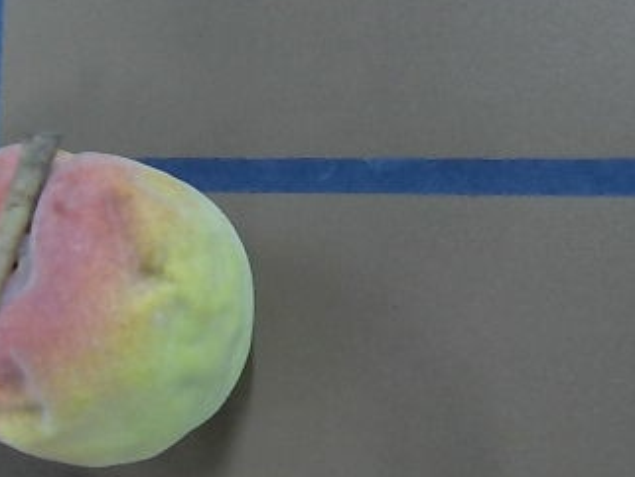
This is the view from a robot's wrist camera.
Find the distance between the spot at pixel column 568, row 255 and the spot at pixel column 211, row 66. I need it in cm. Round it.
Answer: 12 centimeters
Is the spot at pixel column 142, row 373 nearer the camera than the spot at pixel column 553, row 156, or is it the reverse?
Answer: The spot at pixel column 142, row 373
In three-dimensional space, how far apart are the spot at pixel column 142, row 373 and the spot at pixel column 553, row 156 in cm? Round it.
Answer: 12 centimeters
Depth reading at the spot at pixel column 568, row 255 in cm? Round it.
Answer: 23 centimeters
